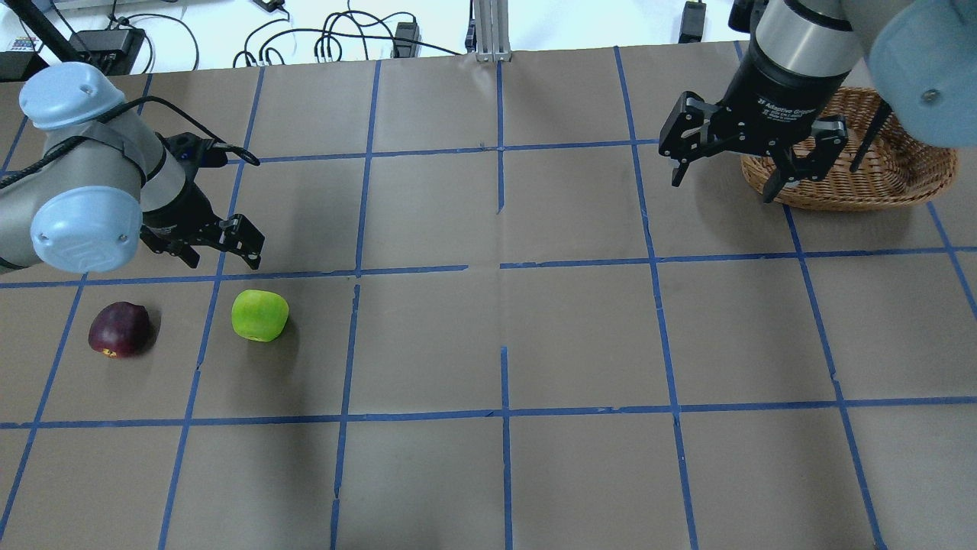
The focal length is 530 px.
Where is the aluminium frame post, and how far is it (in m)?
(491, 17), 0.971 m
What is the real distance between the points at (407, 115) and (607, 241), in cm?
45.7
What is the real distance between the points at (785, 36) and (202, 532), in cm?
88.3
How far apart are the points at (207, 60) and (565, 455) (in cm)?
116.1
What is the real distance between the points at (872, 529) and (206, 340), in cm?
100.2
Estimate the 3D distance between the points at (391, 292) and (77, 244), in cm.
46.4
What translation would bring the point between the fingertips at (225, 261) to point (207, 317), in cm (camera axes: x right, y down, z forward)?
-8.3, 8.8, 10.9
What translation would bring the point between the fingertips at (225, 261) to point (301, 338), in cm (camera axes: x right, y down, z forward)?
7.6, 12.1, 9.1
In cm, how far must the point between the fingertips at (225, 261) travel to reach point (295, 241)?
17.7
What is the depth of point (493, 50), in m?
1.043
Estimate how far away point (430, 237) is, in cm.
91.2
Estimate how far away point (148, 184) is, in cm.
56.9
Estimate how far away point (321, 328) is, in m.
0.859
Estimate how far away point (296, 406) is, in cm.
80.6
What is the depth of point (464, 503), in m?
0.739
